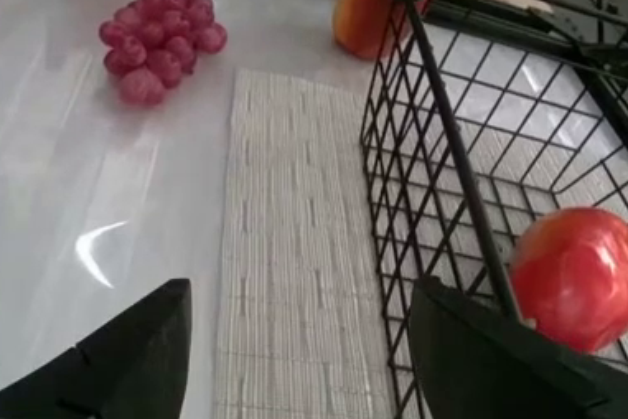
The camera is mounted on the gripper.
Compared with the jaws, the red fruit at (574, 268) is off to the right.
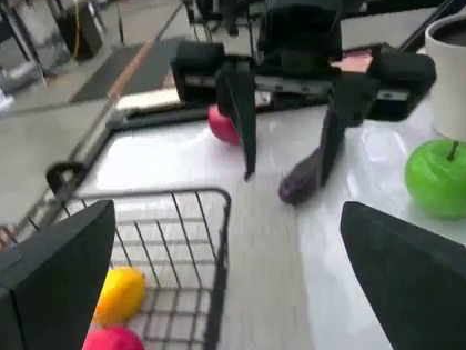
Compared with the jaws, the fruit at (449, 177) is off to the right.
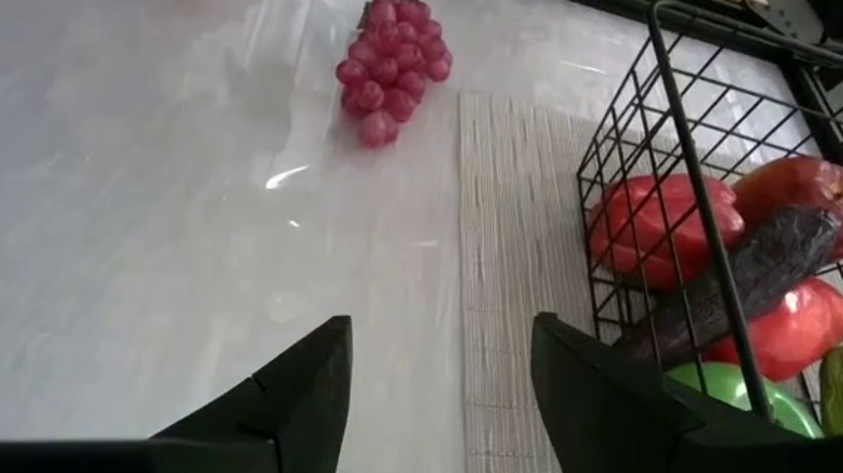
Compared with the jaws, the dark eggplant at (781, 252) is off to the right.
